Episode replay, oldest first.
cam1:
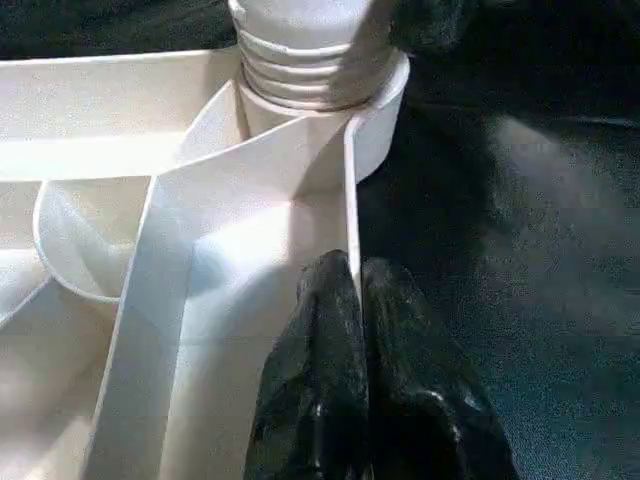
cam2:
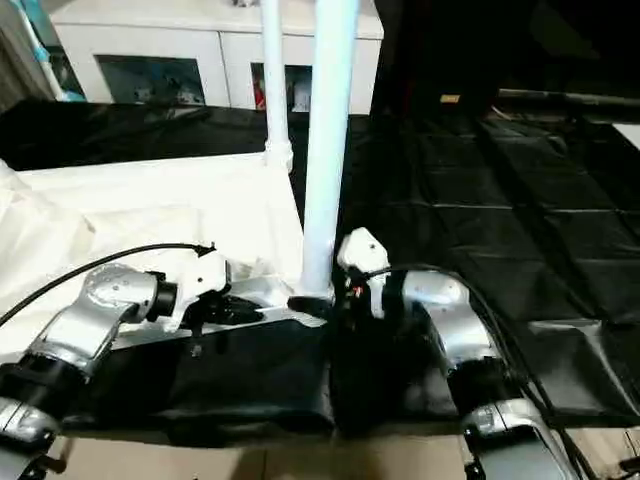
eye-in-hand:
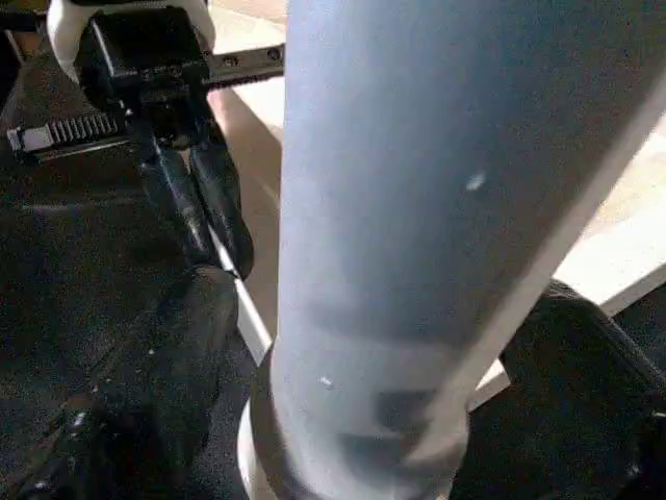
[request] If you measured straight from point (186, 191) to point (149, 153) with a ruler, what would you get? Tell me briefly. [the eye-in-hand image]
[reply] About 2.0 centimeters.
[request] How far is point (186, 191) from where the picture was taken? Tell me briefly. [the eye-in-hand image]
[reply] 13.9 centimeters from the camera.
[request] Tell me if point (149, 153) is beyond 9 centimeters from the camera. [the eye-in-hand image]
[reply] Yes
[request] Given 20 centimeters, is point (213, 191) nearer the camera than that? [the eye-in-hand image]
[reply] Yes
